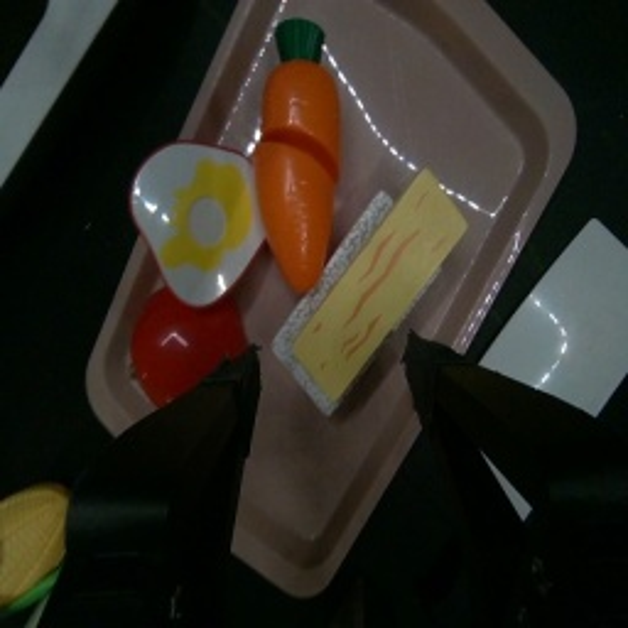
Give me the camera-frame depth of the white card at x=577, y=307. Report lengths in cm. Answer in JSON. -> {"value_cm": 17.8}
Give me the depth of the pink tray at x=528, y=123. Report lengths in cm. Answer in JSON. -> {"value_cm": 16.8}
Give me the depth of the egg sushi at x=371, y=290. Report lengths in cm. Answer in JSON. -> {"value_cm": 14.8}
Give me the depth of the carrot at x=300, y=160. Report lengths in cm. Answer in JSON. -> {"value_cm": 14.7}
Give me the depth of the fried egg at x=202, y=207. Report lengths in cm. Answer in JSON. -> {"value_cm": 16.0}
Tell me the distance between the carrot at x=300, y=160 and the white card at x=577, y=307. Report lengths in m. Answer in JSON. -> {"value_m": 0.138}
